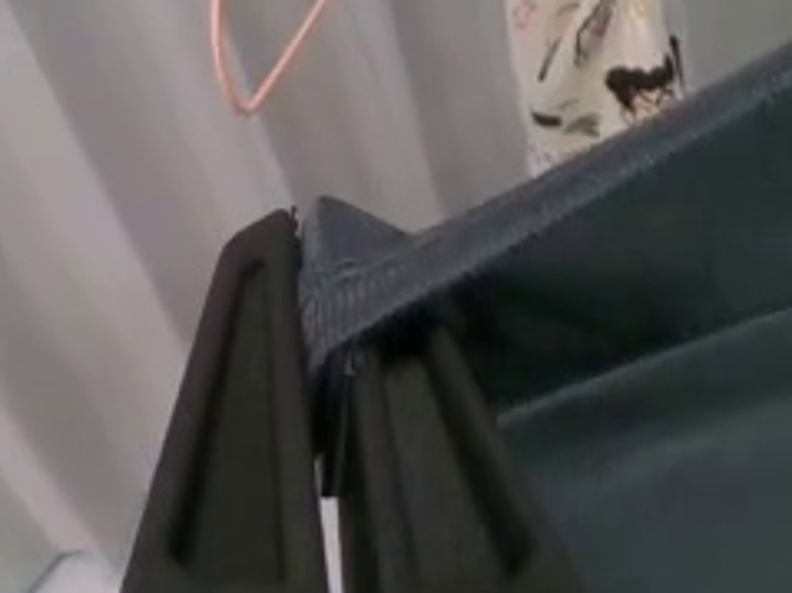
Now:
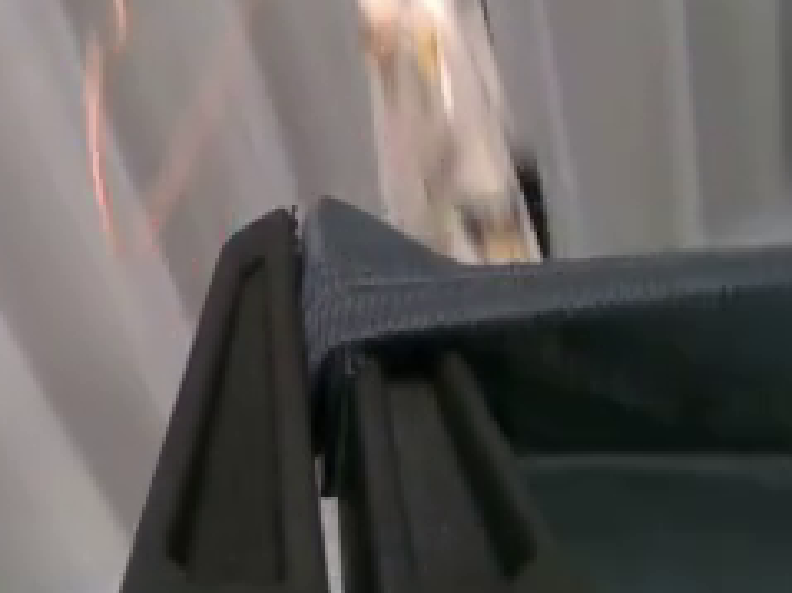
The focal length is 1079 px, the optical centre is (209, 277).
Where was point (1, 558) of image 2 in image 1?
[114, 455]
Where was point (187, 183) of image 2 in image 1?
[301, 87]
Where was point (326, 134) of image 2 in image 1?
[441, 38]
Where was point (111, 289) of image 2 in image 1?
[223, 194]
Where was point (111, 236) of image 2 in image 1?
[225, 140]
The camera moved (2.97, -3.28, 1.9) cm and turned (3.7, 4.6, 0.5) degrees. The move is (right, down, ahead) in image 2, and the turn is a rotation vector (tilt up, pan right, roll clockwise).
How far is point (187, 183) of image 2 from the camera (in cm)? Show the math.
Match in image 1: (301, 87)
Lens distortion: small
With the camera's turn undone = (301, 87) rotated by (-3.7, -4.6, -0.5) degrees = (212, 158)
Shift in x = 212 - 187 = 25 px
Pixels from centre = 212 - 209 = 3 px
Depth = (focal length × move right - pixels from centre × move ahead) / shift = (1079 × 2.97 - 3 × 1.9) / 25 = (3204.63 - 5.7) / 25 = 3198.93 / 25 = 128.0 cm
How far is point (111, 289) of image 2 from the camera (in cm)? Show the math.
Match in image 1: (223, 194)
Lens distortion: small
With the camera's turn undone = (223, 194) rotated by (-3.7, -4.6, -0.5) degrees = (136, 264)
Shift in x = 136 - 111 = 25 px
Pixels from centre = 136 - 209 = -73 px
Depth = (focal length × move right - pixels from centre × move ahead) / shift = (1079 × 2.97 - (-73) × 1.9) / 25 = (3204.63 - (-138.7)) / 25 = 3343.33 / 25 = 133.7 cm
